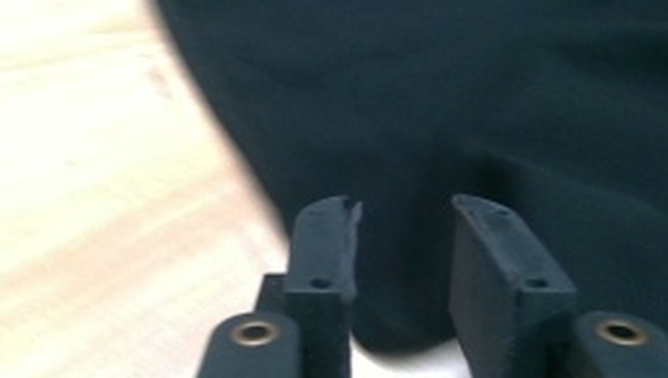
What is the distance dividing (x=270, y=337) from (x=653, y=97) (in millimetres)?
218

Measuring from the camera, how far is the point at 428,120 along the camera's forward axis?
0.220 metres

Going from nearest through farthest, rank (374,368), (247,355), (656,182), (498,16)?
(247,355) → (374,368) → (656,182) → (498,16)

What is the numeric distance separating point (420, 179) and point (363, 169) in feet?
0.069

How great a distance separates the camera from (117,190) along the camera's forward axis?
0.654 feet

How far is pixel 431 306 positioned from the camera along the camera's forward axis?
6.90 inches

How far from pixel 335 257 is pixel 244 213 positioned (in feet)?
0.371

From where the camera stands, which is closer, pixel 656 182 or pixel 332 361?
pixel 332 361

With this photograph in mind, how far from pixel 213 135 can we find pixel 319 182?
4.6 cm

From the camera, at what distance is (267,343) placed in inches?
2.70

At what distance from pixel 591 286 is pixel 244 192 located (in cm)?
12.0

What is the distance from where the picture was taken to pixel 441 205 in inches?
7.75

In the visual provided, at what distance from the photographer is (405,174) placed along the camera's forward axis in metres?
0.205

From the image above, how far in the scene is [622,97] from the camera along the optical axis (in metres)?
0.228

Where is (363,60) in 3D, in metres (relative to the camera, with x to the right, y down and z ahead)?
(0.013, -0.054, 0.239)

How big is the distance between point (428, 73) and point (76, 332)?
162 millimetres

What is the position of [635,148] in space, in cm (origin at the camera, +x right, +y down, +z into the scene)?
(11.5, -1.5, 21.3)

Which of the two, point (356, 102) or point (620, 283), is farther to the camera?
point (356, 102)

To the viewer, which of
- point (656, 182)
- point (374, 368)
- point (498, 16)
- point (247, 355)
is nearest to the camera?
point (247, 355)

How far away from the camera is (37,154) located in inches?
8.21

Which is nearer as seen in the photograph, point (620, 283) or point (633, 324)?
point (633, 324)

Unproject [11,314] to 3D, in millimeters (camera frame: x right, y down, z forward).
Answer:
(-98, 38, 170)

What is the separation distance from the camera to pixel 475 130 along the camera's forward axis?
0.711ft
